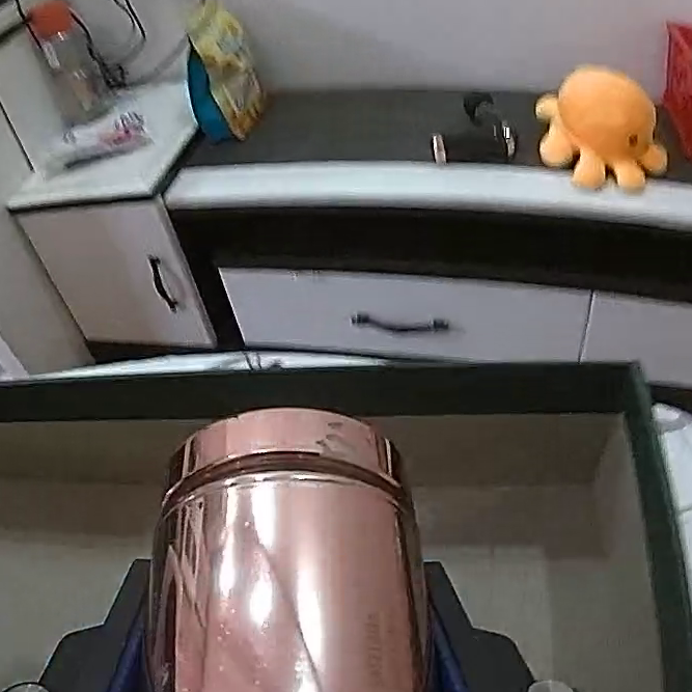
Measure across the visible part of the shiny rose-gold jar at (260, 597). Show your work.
Real size: about 4.3 cm
Edge pixels: (146, 597), (427, 597)
Size in the image = 427 - 146 = 281 px
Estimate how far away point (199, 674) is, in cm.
7.9
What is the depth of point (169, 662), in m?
0.083
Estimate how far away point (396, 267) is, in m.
0.919
